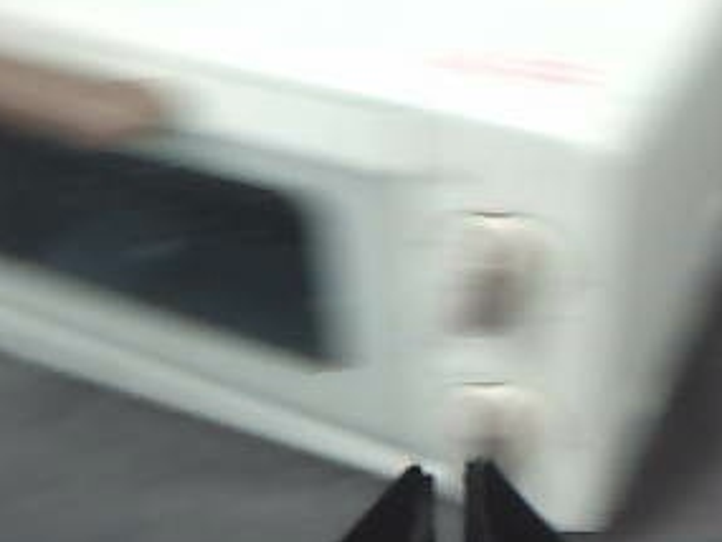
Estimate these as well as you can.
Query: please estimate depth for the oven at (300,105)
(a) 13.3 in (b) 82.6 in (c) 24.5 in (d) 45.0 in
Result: a
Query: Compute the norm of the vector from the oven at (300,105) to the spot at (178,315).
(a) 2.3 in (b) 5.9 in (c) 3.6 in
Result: b
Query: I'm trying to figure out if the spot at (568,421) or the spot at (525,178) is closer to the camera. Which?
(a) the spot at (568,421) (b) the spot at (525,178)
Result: b
